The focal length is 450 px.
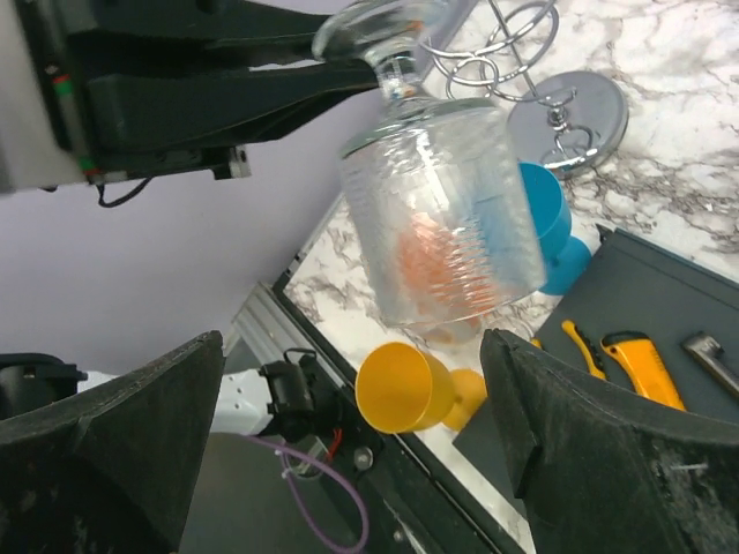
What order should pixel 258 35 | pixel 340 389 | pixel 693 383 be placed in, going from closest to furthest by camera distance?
1. pixel 258 35
2. pixel 693 383
3. pixel 340 389

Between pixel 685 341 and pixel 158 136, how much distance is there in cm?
43.0

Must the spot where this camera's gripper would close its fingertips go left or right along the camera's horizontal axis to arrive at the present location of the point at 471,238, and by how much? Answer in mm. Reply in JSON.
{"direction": "right", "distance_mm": 39}

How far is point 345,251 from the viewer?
2.411ft

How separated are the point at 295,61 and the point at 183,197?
540mm

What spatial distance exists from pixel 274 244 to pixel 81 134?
0.67m

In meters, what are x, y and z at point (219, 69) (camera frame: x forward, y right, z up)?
(0.165, -0.056, 0.077)

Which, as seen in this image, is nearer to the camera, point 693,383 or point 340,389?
point 693,383

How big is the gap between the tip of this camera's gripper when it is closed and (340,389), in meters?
0.52

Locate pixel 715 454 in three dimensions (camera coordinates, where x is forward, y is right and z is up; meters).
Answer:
(0.049, 0.038, -0.019)

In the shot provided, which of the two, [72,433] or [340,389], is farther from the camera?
[340,389]

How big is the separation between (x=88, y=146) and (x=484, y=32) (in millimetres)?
711

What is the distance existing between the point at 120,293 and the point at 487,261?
2.203 feet

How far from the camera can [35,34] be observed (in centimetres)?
13.4

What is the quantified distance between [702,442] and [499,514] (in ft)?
1.66

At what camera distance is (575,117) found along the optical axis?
0.56m

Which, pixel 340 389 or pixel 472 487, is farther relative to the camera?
pixel 340 389

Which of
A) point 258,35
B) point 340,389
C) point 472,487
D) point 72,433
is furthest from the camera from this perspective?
point 340,389

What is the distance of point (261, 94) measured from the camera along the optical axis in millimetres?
167

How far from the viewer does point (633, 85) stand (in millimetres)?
542

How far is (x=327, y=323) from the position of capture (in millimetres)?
711

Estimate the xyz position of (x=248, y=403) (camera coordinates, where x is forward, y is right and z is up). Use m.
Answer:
(0.507, -0.139, -0.138)

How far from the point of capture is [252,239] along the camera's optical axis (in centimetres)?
76.8

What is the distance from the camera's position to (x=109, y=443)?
8.4cm

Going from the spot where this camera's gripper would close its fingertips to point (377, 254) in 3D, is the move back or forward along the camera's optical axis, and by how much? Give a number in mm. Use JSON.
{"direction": "forward", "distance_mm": 25}

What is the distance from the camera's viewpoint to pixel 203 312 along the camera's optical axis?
0.79m

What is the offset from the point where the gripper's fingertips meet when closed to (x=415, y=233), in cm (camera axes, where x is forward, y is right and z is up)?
(0.8, 2.0, 3.6)
